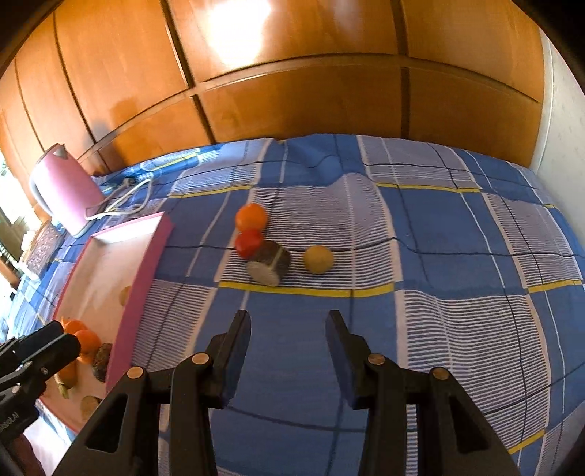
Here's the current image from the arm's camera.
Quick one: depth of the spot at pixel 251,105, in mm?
roughly 349 mm

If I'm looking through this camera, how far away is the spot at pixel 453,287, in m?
roughly 0.161 m

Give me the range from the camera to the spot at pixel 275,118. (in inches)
roughly 14.4 in

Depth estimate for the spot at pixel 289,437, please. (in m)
roughly 0.115 m

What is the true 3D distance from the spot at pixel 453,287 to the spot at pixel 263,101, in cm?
roughly 40.9 cm

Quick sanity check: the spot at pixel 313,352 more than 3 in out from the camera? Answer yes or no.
yes

